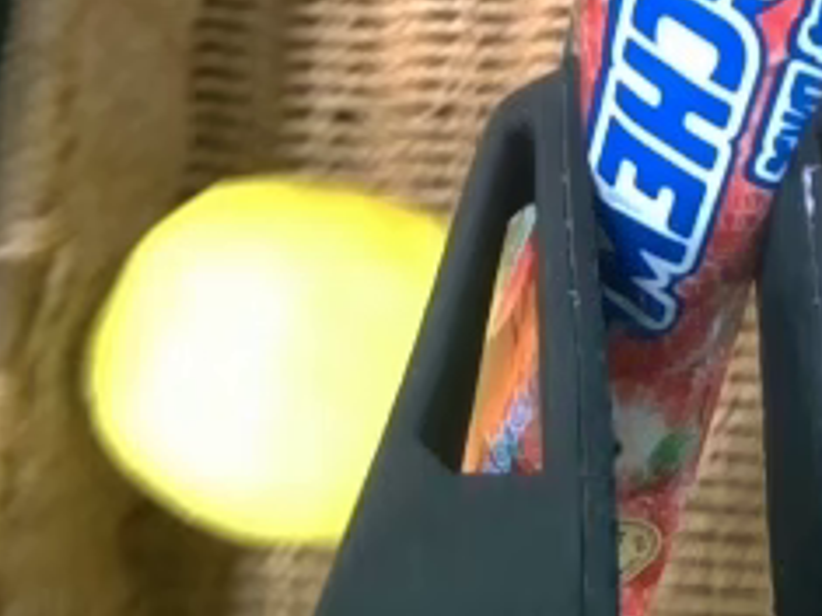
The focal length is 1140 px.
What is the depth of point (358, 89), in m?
0.25
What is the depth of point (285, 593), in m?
0.23
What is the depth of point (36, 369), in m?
0.18
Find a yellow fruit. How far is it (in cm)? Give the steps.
Position in the image: (264, 306)
Endpoints: (190, 518), (307, 185)
Span in the image = √((307 - 190)² + (518 - 185)²) = 353 px
True span ≈ 5.6 cm
Distance from the camera = focal length × true span / span in the image = 1140 × 5.6 / 353 = 18.1 cm
